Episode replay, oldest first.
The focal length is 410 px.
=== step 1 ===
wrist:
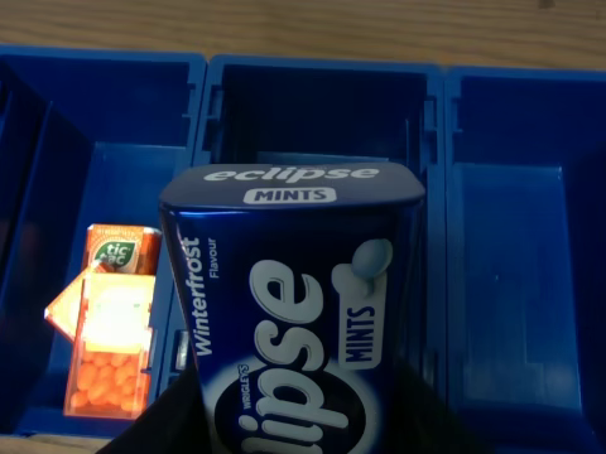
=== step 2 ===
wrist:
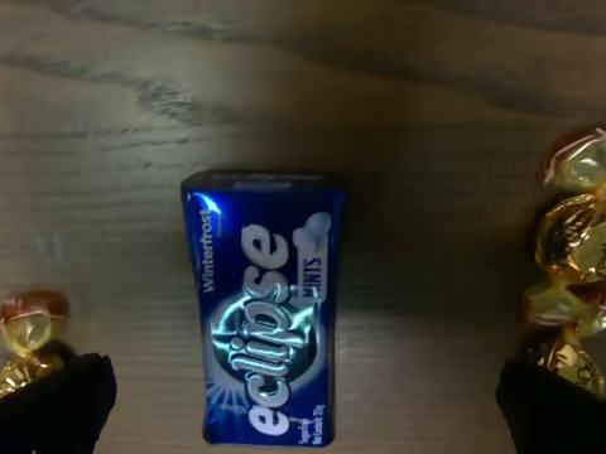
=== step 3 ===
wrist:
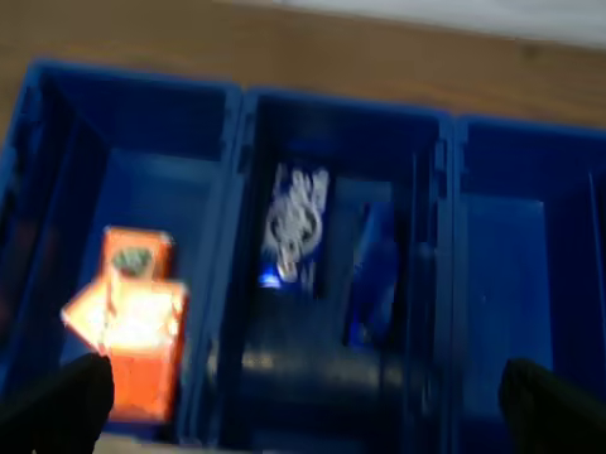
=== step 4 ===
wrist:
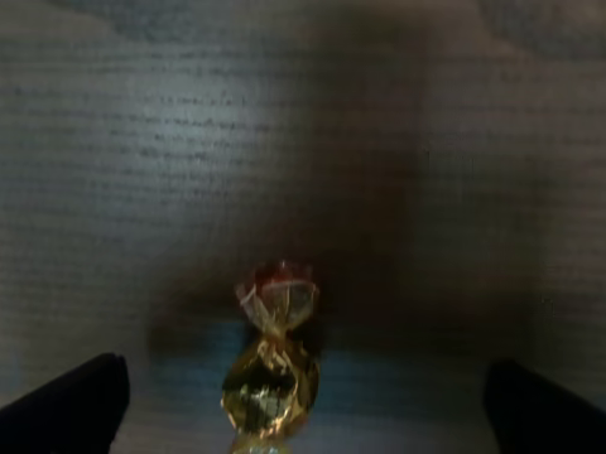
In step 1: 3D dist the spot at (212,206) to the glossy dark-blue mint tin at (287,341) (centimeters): 2.3
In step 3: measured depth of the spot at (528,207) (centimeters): 26.8
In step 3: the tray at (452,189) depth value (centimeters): 18.5
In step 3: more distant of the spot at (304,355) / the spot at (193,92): spot at (304,355)
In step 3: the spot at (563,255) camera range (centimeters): 24.2
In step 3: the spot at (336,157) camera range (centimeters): 24.1
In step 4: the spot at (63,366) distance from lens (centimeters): 11.3
